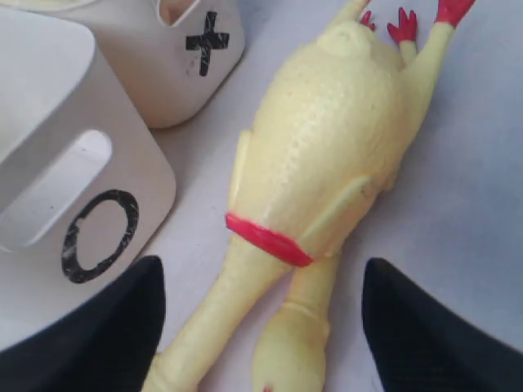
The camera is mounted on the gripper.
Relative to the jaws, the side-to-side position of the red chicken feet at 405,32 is 13 centimetres to the right.
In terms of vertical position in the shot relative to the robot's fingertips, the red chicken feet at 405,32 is further up.
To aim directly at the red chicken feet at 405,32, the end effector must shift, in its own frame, up.
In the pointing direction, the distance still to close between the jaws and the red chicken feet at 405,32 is 30 centimetres.
